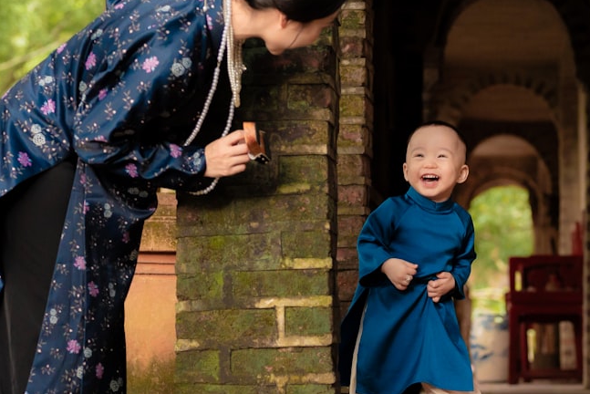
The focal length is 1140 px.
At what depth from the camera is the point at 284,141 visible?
330 centimetres

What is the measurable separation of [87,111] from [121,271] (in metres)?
0.45

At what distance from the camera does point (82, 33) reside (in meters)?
2.99

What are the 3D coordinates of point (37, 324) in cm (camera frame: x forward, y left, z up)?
(293, 65, -32)

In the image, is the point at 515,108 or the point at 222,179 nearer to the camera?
the point at 222,179

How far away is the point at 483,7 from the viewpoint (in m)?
11.2

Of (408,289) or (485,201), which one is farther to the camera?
(485,201)

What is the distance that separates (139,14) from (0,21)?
537 inches

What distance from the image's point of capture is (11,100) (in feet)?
9.83

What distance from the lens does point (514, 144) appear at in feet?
61.2

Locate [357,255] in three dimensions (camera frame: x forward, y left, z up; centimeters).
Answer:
(474, -26, -25)

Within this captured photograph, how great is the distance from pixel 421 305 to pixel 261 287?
84cm

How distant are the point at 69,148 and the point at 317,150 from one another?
72 centimetres

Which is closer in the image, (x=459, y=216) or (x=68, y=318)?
(x=68, y=318)

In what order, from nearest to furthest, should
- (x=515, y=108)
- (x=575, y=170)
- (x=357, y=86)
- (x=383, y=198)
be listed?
(x=357, y=86) → (x=383, y=198) → (x=575, y=170) → (x=515, y=108)

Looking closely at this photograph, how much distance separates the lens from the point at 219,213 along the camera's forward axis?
331cm

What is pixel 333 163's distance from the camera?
3380 millimetres

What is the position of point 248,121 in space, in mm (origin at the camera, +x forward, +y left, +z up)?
(3284, 134, 217)

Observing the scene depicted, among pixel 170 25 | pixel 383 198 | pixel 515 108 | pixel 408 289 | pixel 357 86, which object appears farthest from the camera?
pixel 515 108

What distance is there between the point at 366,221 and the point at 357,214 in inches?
14.8

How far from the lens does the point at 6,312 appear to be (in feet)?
9.62

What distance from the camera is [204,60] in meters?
2.94

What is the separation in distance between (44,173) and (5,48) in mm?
13955
